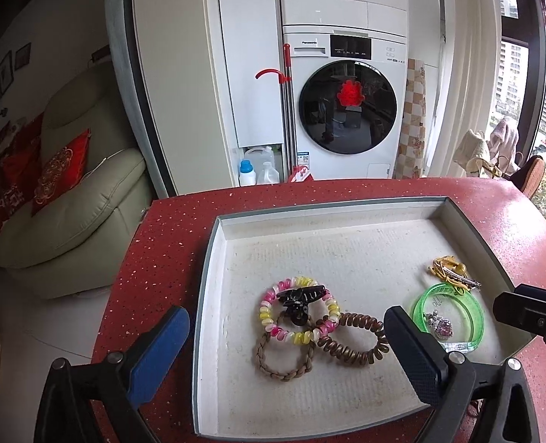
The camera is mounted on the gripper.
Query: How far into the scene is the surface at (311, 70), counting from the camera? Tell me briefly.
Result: Roughly 88.2 cm.
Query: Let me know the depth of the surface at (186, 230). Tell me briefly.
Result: The surface at (186, 230) sits about 30.0 cm away.
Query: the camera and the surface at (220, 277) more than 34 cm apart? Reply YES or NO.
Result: NO
